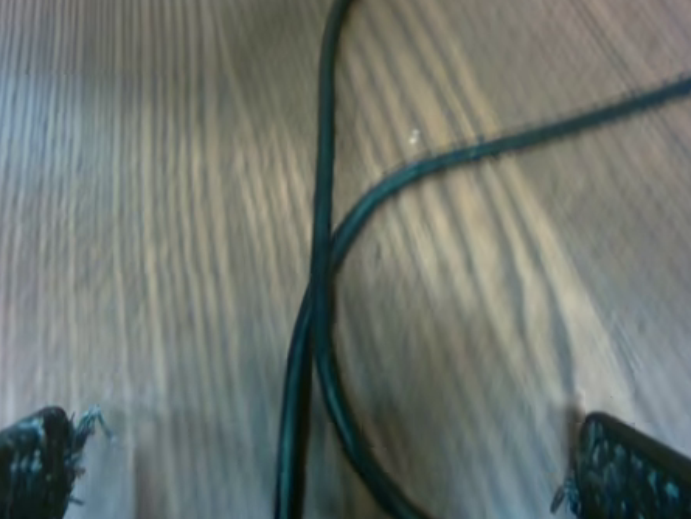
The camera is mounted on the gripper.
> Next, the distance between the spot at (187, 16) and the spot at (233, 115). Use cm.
The distance is about 4.9cm.
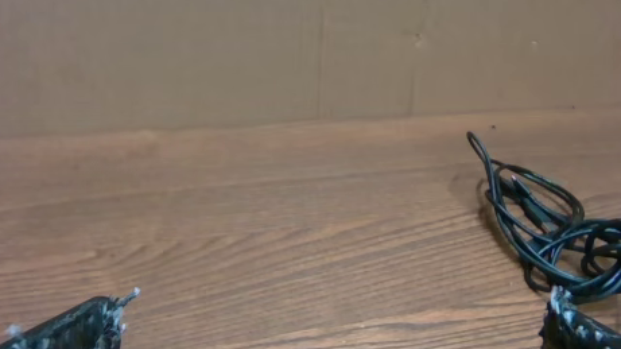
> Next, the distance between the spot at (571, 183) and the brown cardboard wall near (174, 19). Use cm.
The distance is about 51.9cm.
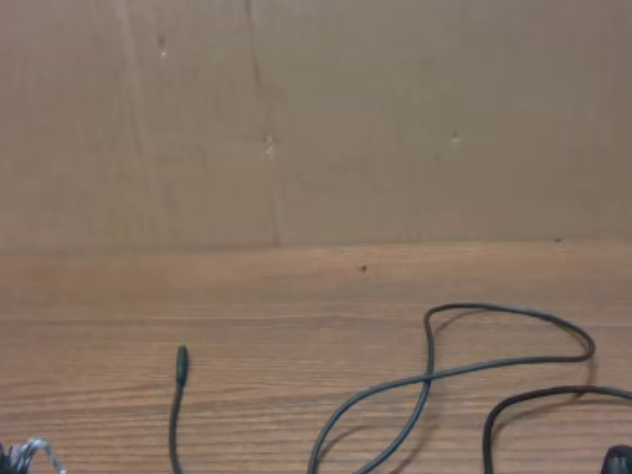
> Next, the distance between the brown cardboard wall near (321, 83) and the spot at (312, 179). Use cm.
The distance is about 10.0cm.
